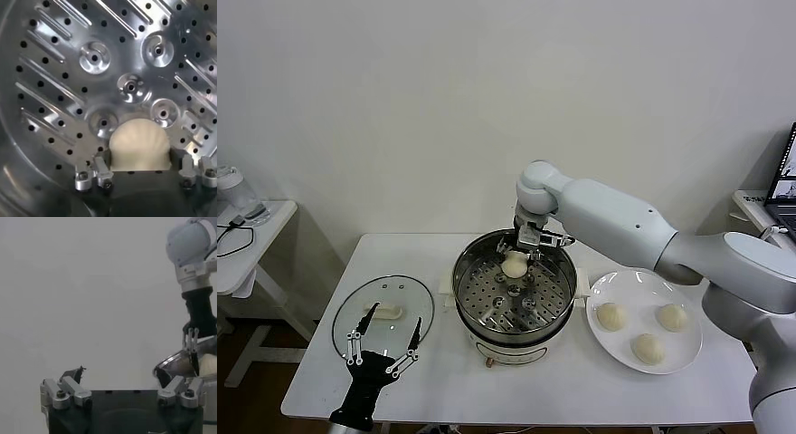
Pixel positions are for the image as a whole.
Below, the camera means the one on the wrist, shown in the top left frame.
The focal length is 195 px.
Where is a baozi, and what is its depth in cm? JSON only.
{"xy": [140, 144], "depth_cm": 20.8}
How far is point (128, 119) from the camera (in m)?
0.231
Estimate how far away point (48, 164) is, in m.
0.222
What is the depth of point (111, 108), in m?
0.225
